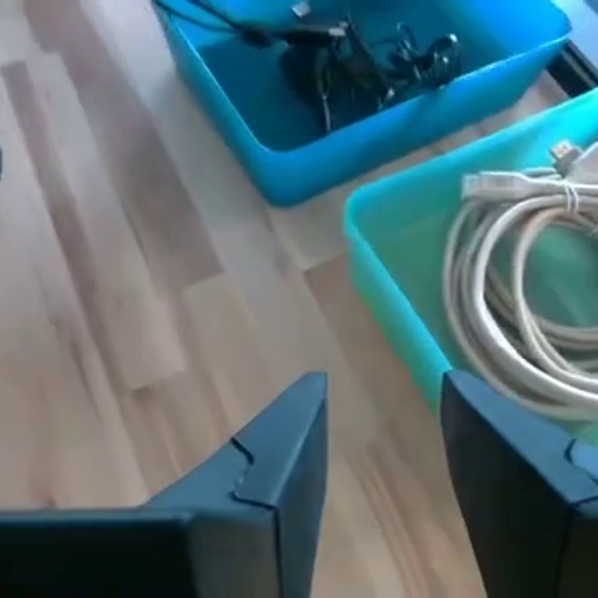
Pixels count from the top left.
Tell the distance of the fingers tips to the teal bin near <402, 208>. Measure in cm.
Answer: The distance separating the teal bin near <402, 208> from the fingertips is 24.5cm.
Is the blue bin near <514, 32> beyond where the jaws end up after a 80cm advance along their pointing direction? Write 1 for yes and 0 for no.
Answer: 0
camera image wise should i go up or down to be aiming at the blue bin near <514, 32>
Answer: For the fingers to point right at the blue bin near <514, 32>, the wrist-cam view says move up.
